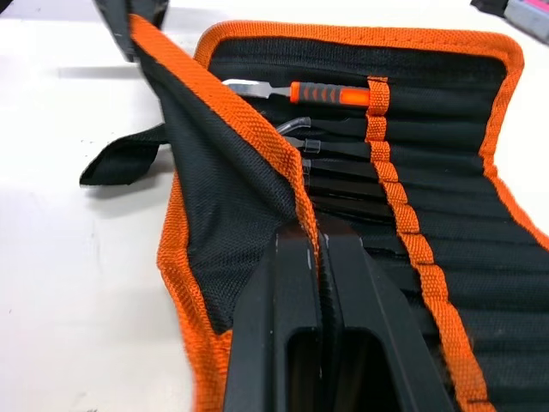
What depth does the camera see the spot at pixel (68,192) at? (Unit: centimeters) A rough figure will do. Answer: 13 centimeters
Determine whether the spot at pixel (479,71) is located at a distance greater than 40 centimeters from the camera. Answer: No
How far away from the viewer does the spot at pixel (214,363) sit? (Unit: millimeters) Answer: 91 millimeters
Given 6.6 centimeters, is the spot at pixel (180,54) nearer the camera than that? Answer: No
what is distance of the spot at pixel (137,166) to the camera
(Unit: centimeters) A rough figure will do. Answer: 14 centimeters
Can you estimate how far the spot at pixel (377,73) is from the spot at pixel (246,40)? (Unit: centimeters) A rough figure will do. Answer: 7 centimeters
